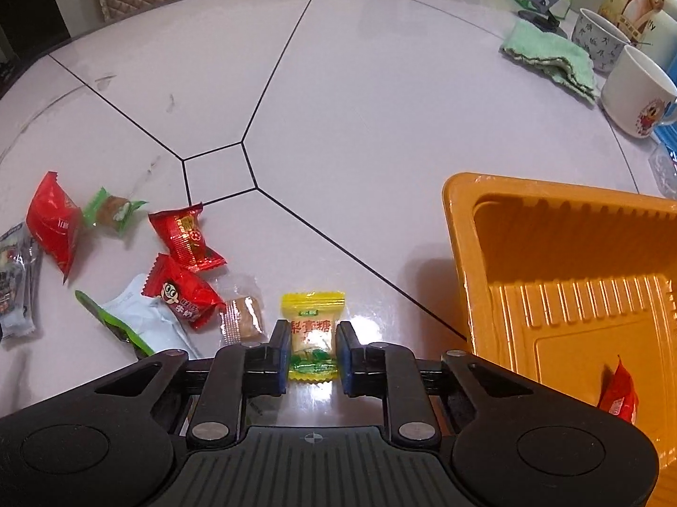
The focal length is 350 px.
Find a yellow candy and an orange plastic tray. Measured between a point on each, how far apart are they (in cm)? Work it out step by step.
Yellow candy: at (313, 333), depth ≈ 16.8 cm
Orange plastic tray: at (469, 258), depth ≈ 12.6 cm
Gap across the image ≈ 7.1 cm
Depth gap = 16.8 - 12.6 = 4.2 cm
Distance = √(gap across the image² + depth gap²) = √(7.1² + 4.2²) = 8.2 cm
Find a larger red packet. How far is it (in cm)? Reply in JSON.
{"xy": [52, 226], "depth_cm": 17.3}
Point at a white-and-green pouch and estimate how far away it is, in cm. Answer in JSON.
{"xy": [137, 319], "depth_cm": 16.2}
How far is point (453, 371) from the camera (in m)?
0.079
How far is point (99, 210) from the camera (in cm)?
19.7
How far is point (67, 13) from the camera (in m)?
0.828
